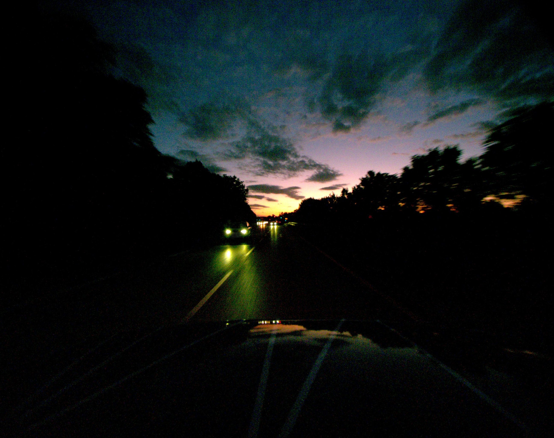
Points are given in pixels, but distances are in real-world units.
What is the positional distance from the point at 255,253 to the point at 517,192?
24.3m

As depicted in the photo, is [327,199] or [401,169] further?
[327,199]

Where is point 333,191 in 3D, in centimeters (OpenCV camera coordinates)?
(1824, -993, 6432)

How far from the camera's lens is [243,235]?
16054 millimetres

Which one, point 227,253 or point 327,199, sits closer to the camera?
point 227,253

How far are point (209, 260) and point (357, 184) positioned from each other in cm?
4089

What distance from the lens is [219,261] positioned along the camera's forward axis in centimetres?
841

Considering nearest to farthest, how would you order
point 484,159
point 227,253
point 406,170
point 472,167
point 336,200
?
point 227,253, point 484,159, point 472,167, point 406,170, point 336,200

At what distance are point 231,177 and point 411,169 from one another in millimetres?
50692

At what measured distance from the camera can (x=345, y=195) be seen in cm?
5277

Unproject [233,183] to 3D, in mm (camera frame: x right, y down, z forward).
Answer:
(-14211, -12158, 62539)

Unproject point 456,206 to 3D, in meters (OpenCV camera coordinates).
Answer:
(18.45, -1.52, 20.10)

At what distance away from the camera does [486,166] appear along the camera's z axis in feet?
56.4

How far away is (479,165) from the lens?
1612cm

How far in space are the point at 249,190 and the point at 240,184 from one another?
410 centimetres

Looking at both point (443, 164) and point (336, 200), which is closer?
point (443, 164)

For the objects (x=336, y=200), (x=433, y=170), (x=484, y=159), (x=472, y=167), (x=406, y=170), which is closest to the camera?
(x=484, y=159)

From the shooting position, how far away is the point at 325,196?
2751 inches

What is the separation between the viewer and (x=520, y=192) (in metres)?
17.4

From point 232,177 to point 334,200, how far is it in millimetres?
34590

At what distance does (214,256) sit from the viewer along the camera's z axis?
9.64 metres

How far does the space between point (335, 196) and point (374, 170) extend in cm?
2923

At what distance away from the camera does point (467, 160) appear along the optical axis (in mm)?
19638
